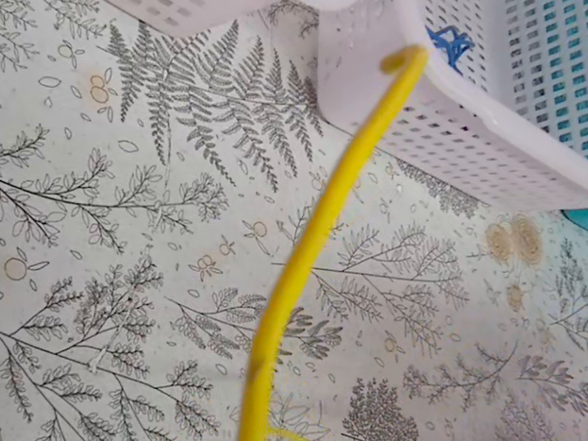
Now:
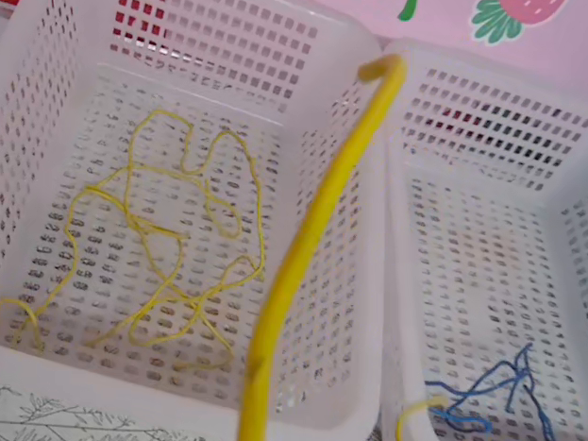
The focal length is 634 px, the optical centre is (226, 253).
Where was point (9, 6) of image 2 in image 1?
out of view
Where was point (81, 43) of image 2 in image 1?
out of view
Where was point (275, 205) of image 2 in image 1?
out of view
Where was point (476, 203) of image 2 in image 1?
out of view
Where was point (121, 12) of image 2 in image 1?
out of view
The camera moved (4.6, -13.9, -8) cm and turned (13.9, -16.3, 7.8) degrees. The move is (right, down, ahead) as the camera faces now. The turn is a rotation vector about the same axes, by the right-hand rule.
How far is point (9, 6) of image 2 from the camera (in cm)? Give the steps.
Same point in image 1: out of view, so can't triangulate
Depth by eye ≈ 59.4 cm
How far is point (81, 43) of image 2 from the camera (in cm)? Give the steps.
Same point in image 1: out of view, so can't triangulate
Depth by eye ≈ 52.7 cm
